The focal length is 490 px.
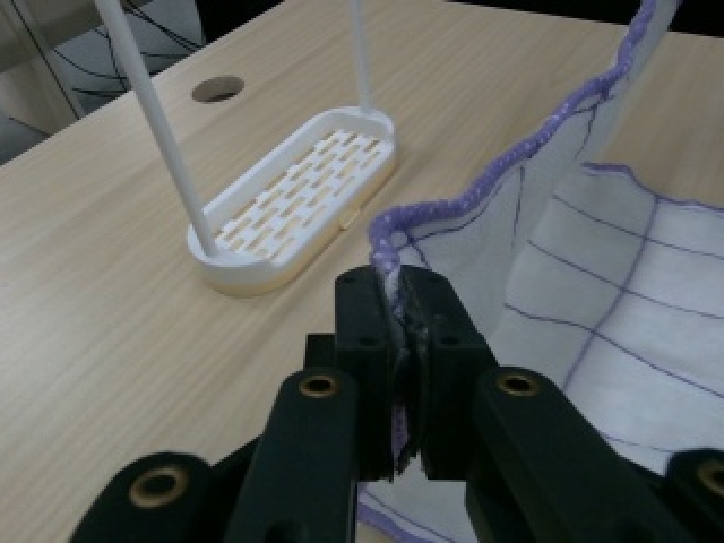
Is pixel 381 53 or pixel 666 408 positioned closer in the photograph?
pixel 666 408

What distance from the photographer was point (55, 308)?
277 millimetres

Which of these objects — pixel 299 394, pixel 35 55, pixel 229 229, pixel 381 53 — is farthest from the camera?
pixel 35 55

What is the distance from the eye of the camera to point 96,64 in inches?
73.42

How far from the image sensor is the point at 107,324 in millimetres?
266

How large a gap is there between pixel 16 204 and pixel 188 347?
209 mm

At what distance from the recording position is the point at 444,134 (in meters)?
0.359

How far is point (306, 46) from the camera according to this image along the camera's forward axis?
0.486 metres

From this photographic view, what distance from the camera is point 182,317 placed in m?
0.265

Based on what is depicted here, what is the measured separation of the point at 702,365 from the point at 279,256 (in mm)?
209

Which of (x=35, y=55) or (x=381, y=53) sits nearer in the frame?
(x=381, y=53)

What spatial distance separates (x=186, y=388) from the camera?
9.27 inches

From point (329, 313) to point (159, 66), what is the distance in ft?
6.415

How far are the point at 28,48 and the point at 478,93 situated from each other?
1.458 metres

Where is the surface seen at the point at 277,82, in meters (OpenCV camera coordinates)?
(-0.077, -0.170, 0.440)

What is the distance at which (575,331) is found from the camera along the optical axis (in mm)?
240

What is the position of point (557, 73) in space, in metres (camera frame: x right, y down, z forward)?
(0.160, -0.162, 0.404)

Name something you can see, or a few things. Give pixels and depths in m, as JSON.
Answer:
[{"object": "cloth", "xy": [661, 295], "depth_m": 0.250}]
